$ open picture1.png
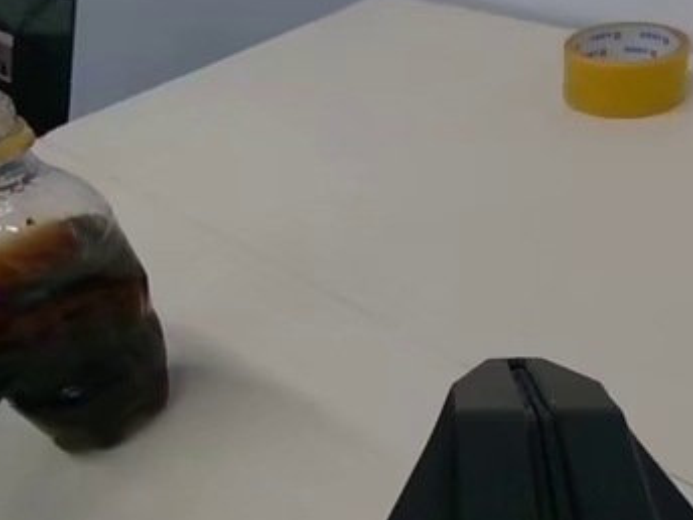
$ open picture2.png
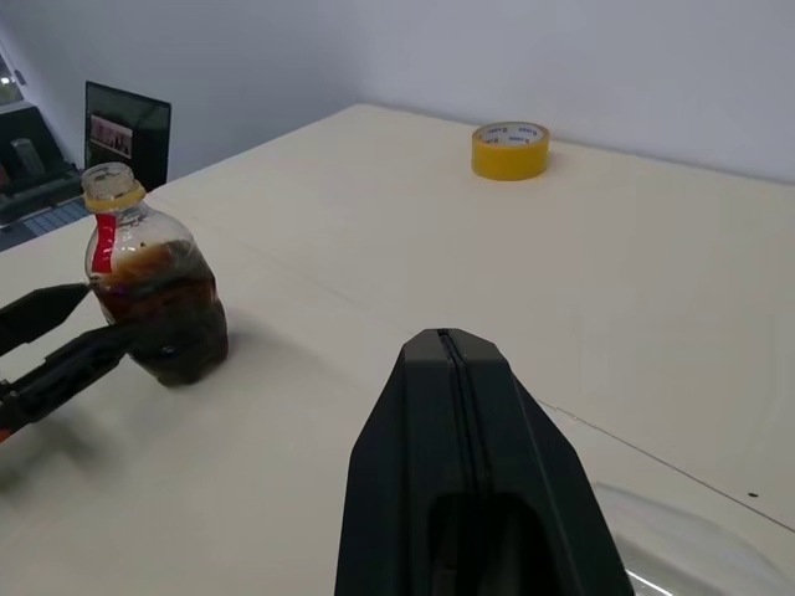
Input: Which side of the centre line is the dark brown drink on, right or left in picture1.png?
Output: left
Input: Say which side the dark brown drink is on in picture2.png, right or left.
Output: left
